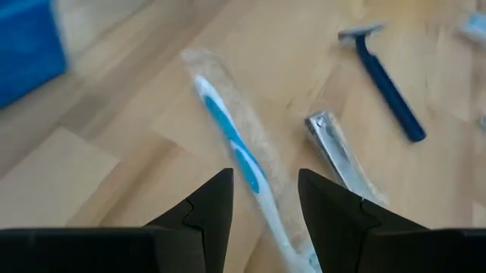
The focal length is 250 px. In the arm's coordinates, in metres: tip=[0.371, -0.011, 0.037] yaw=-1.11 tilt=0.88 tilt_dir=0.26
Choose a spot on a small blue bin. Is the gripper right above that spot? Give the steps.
Small blue bin: pixel (33, 57)
Where the gripper would land: (244, 206)
Gap right in the image ≈ -0.124 m
Gap up in the image ≈ 0.065 m
Image right, in the arm's axes = (cos(yaw), sin(yaw)) = (cos(-1.11), sin(-1.11)) = (0.445, -0.896)
Image up, in the arm's axes = (-sin(yaw), cos(yaw)) = (0.896, 0.445)
Move = gap right * image right + gap up * image up = -0.124 * (0.445, -0.896) + 0.065 * (0.896, 0.445) = (0.003, 0.140) m
Target = tip + move = (0.371, -0.011) + (0.003, 0.140) = (0.374, 0.129) m
Distance to move = sqrt(0.003^2 + 0.140^2) = 0.140 m
Lined up (within 0.02 m)? 0.140 >= 0.02, so no
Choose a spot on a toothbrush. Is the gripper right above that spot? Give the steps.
Toothbrush: pixel (248, 171)
Where the gripper would land: (244, 206)
Gap right in the image ≈ 0.000 m
Gap up in the image ≈ 0.019 m
Image right, in the arm's axes = (cos(yaw), sin(yaw)) = (cos(-1.11), sin(-1.11)) = (0.445, -0.896)
Image up, in the arm's axes = (-sin(yaw), cos(yaw)) = (0.896, 0.445)
Move = gap right * image right + gap up * image up = 0.000 * (0.445, -0.896) + 0.019 * (0.896, 0.445) = (0.017, 0.008) m
Target = tip + move = (0.371, -0.011) + (0.017, 0.008) = (0.388, -0.003) m
Distance to move = sqrt(0.017^2 + 0.008^2) = 0.019 m
Lined up (within 0.02 m)? 0.019 < 0.02, so yes
